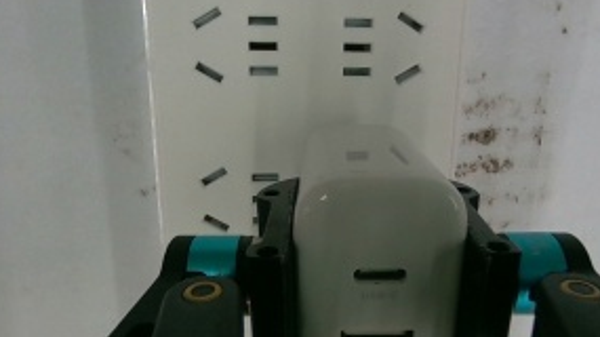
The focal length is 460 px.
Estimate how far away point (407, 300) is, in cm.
8.3
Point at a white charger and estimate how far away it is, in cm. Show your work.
Pixel: (380, 213)
Opposite edges: (300, 274), (460, 274)
Apparent size = 460 - 300 = 160 px
True size ≈ 2.9 cm
Depth = focal length * true size / apparent size = 460 * 2.9 / 160 = 8.3 cm
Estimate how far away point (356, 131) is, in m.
0.12
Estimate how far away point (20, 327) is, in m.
0.16
